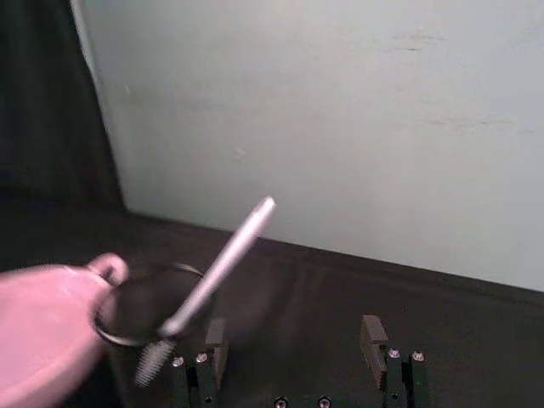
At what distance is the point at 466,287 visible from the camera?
407mm

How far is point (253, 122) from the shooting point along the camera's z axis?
2.581 feet

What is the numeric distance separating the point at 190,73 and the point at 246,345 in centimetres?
66.1

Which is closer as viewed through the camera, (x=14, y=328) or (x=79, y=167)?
(x=14, y=328)

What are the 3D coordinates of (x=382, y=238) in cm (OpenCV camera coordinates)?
(26.4, 8.0, 79.3)

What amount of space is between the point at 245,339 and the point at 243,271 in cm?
10.7

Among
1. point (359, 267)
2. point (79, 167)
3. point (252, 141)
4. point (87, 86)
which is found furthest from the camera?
point (79, 167)

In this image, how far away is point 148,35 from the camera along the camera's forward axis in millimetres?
792

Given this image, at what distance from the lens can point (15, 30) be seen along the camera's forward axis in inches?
30.31

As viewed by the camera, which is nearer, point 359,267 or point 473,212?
point 359,267

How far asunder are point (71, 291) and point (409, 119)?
25.06 inches

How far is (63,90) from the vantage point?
33.73 inches

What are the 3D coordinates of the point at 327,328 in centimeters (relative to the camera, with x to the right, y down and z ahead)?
(6.1, 13.4, 36.1)

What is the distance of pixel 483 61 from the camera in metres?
0.585

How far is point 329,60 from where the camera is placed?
0.673 meters

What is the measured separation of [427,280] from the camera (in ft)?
1.386

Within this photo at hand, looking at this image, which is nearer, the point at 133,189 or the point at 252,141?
the point at 252,141

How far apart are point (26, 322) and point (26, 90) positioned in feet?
2.373

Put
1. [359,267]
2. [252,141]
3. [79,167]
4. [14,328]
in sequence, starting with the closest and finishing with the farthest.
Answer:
[14,328] < [359,267] < [252,141] < [79,167]

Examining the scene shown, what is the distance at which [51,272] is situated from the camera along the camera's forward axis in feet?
1.146

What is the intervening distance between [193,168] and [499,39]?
0.712m

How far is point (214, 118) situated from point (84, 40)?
1.327 feet

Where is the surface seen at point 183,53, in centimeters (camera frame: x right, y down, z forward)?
(-20.7, -35.5, 77.9)
